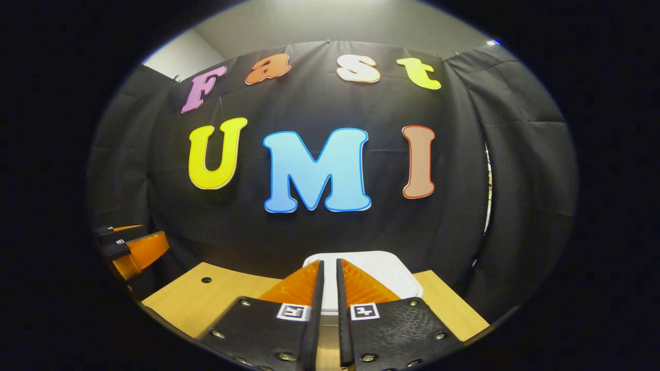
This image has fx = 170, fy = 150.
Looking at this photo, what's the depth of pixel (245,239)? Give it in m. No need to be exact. 0.54 meters.
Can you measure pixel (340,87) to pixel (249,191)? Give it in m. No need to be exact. 0.54 meters.
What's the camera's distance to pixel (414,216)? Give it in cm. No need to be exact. 55 centimeters.
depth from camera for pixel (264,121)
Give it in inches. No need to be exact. 20 inches.
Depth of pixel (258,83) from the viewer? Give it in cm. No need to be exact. 48 centimeters.
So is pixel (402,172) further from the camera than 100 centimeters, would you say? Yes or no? No.
